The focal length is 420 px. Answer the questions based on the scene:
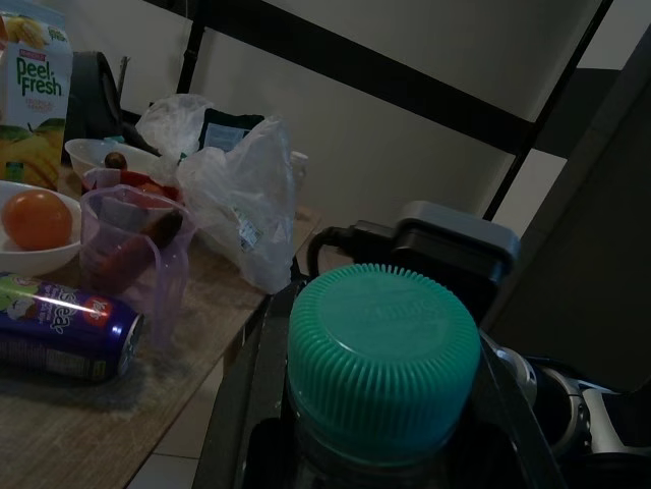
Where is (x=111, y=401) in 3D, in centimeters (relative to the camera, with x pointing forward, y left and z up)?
(32.7, 17.2, -12.6)

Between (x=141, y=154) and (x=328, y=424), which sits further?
(x=141, y=154)

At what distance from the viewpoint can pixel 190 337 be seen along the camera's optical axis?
431 mm

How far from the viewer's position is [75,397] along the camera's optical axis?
0.319m

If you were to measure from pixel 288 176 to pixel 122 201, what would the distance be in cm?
21.1

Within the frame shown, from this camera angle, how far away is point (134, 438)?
0.306 meters

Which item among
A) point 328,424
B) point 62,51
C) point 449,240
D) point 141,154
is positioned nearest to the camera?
point 328,424

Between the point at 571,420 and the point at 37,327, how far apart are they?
1.256 ft

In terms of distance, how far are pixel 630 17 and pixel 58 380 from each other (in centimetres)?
130.2

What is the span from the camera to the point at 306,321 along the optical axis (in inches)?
2.54

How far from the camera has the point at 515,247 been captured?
0.165m

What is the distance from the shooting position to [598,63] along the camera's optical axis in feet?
3.434

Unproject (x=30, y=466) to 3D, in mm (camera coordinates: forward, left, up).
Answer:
(264, 190, -143)

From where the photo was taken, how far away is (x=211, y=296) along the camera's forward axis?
51.7 centimetres

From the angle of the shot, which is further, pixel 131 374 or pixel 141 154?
pixel 141 154

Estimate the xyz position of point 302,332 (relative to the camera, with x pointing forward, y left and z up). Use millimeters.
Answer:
(63, 4, -14)

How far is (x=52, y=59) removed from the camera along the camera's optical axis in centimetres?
52.0

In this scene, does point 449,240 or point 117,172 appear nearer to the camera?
point 449,240

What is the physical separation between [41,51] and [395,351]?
0.626m

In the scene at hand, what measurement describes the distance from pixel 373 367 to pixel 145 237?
35.6 cm

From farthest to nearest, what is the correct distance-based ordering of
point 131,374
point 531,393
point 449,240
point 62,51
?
1. point 62,51
2. point 131,374
3. point 531,393
4. point 449,240

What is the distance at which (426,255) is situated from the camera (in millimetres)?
162
